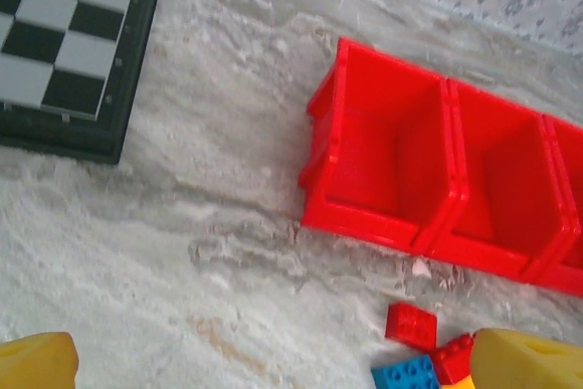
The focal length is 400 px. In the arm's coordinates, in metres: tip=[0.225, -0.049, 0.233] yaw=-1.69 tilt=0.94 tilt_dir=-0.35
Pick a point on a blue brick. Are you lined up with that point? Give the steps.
Blue brick: pixel (404, 380)
Where the gripper would land if lowered vertically: (178, 382)
Gap right in the picture ≈ 0.178 m
Gap up in the picture ≈ 0.003 m
Picture right, in the arm's axes = (cos(yaw), sin(yaw)) = (cos(-1.69), sin(-1.69)) = (-0.119, -0.993)
Picture up, in the arm's axes = (-sin(yaw), cos(yaw)) = (0.993, -0.119)
Move = gap right · picture right + gap up · picture up = 0.178 · (-0.119, -0.993) + 0.003 · (0.993, -0.119) = (-0.018, -0.177) m
Goal = tip + move = (0.225, -0.049) + (-0.018, -0.177) = (0.207, -0.226) m
Distance to move = √((-0.018)² + (-0.177)²) = 0.178 m
Lined up (within 0.02 m)? 0.178 ≥ 0.02, so no
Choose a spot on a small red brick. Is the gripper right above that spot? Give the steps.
Small red brick: pixel (411, 325)
Where the gripper would land if lowered vertically: (178, 382)
Gap right in the picture ≈ 0.192 m
Gap up in the picture ≈ 0.047 m
Picture right, in the arm's axes = (cos(yaw), sin(yaw)) = (cos(-1.69), sin(-1.69)) = (-0.119, -0.993)
Picture up, in the arm's axes = (-sin(yaw), cos(yaw)) = (0.993, -0.119)
Move = gap right · picture right + gap up · picture up = 0.192 · (-0.119, -0.993) + 0.047 · (0.993, -0.119) = (0.024, -0.196) m
Goal = tip + move = (0.225, -0.049) + (0.024, -0.196) = (0.249, -0.245) m
Distance to move = √(0.024² + (-0.196)²) = 0.197 m
Lined up (within 0.02 m)? 0.197 ≥ 0.02, so no
